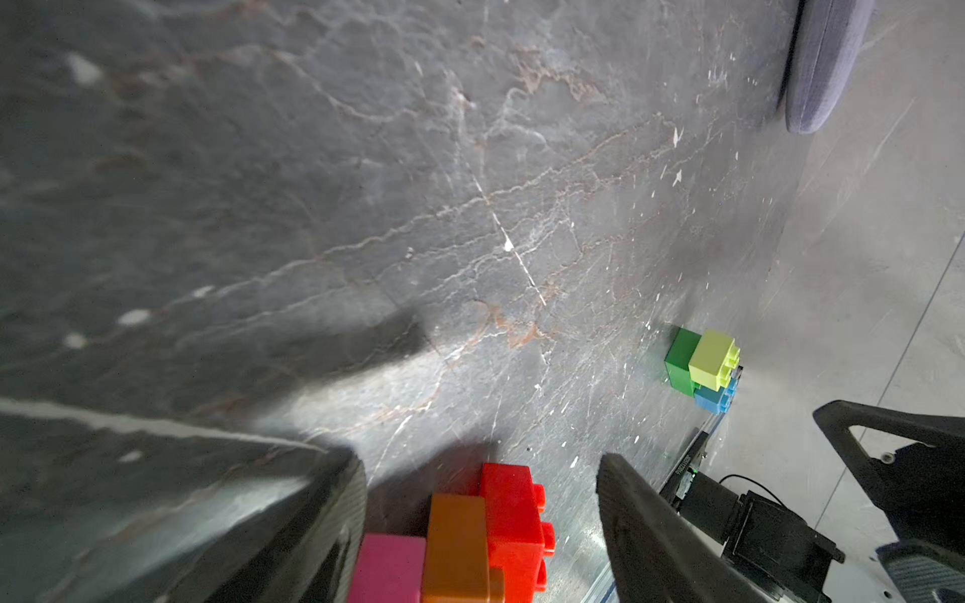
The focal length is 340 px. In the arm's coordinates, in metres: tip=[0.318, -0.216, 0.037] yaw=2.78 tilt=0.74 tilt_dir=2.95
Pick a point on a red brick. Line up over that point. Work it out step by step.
Red brick: pixel (515, 521)
Going straight down, the gripper lands at: (433, 431)
Offset right in the picture ≈ 0.016 m
Offset up in the picture ≈ -0.030 m
Picture right, in the arm's axes = (cos(yaw), sin(yaw)) = (cos(2.78), sin(2.78)) = (-0.935, 0.354)
Picture up, in the arm's axes = (-sin(yaw), cos(yaw)) = (-0.354, -0.935)
Move = offset right × picture right + offset up × picture up = 0.016 × (-0.935, 0.354) + (-0.030) × (-0.354, -0.935) = (-0.004, 0.034) m
Target = tip + move = (0.318, -0.216) + (-0.004, 0.034) = (0.314, -0.182) m
Length of the move = √((-0.004)² + 0.034²) = 0.034 m
Lined up to begin with (within 0.02 m)? 0.034 ≥ 0.02, so no
